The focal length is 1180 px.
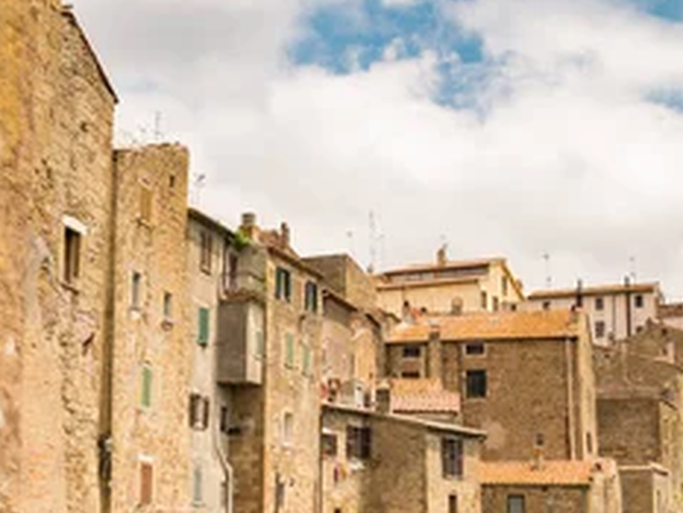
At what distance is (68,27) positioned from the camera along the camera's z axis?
66.6ft

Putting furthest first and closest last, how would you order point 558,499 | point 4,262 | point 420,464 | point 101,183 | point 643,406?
point 643,406, point 558,499, point 420,464, point 101,183, point 4,262

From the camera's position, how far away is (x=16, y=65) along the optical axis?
1335 centimetres

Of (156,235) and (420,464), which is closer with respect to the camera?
(156,235)

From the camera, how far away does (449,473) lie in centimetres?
3577

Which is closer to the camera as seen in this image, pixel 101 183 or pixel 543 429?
pixel 101 183

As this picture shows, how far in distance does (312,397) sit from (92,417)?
1172cm

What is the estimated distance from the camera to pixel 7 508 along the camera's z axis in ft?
40.1

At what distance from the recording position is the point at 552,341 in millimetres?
46759

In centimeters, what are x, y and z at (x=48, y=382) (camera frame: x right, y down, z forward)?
(-452, 195, 1794)

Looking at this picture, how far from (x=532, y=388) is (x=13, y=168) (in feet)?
119

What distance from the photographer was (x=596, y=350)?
198 ft

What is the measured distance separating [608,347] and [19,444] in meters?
50.6

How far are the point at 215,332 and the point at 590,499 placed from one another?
18.8m

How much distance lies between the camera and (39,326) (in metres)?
17.2

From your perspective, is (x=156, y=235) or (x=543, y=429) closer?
(x=156, y=235)

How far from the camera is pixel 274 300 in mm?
31000

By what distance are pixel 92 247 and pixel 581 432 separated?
2896 centimetres

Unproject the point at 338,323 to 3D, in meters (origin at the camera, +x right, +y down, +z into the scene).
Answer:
(-0.11, 2.35, 40.68)

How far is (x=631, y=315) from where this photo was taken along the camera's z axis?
253ft

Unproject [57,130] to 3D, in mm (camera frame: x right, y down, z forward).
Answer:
(-4771, -2101, 19751)

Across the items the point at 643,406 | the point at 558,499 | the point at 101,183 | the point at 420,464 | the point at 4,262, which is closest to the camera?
the point at 4,262

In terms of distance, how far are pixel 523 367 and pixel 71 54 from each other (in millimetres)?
30345
